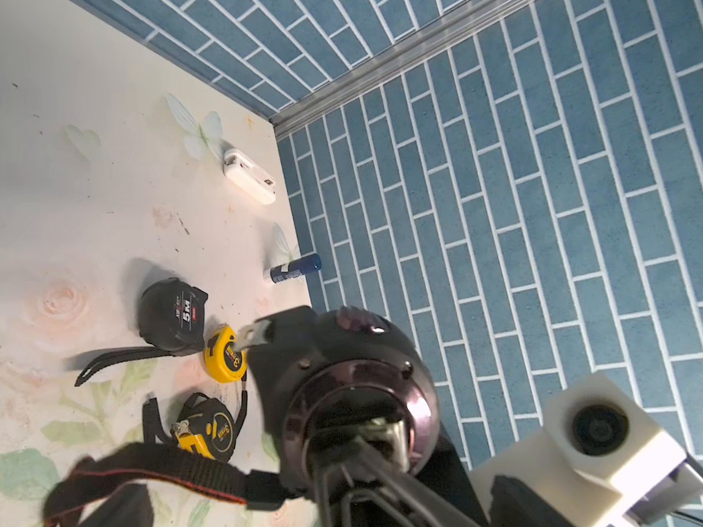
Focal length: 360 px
quick check: the strap at pixel x=119, y=356 left or right of the tool tip
Answer: left
